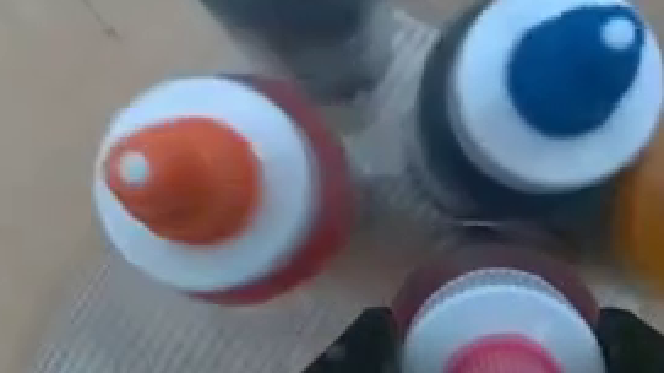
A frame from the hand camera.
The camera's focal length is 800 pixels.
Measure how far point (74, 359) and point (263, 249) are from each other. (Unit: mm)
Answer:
Roughly 115 millimeters in a straight line.
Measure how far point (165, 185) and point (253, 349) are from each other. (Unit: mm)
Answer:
Roughly 116 millimeters in a straight line.
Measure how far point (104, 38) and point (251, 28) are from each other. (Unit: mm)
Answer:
Roughly 90 millimeters in a straight line.
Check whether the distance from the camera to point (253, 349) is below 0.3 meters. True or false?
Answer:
True.
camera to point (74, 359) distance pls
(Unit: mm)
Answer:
Depth: 199 millimeters.
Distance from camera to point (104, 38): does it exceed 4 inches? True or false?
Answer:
True.
